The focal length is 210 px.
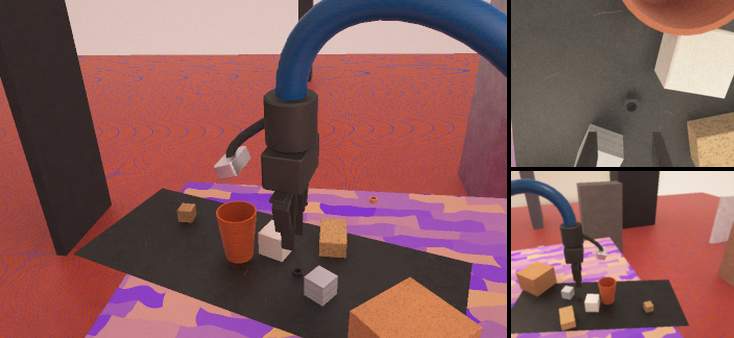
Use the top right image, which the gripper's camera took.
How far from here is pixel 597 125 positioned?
217mm

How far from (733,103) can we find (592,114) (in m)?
0.143

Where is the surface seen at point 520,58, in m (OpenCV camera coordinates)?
(-0.091, -0.023, 0.191)

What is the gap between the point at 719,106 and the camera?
0.698 feet

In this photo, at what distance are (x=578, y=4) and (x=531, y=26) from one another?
0.045 metres

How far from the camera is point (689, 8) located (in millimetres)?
126

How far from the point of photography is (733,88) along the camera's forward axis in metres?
0.206

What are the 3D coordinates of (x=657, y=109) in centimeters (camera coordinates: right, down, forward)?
(3.5, 2.7, 21.2)

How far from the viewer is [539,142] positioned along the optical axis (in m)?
0.223

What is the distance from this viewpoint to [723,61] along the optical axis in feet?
0.479

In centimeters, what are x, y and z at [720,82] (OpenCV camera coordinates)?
(7.1, -0.1, 15.2)

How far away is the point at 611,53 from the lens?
19.1 cm

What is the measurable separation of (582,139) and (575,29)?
0.371 ft

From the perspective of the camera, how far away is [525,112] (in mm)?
210

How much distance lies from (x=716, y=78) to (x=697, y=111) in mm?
72

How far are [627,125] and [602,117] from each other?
0.028 metres

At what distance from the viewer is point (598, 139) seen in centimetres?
19.9

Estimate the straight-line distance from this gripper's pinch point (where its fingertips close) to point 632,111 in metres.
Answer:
0.069
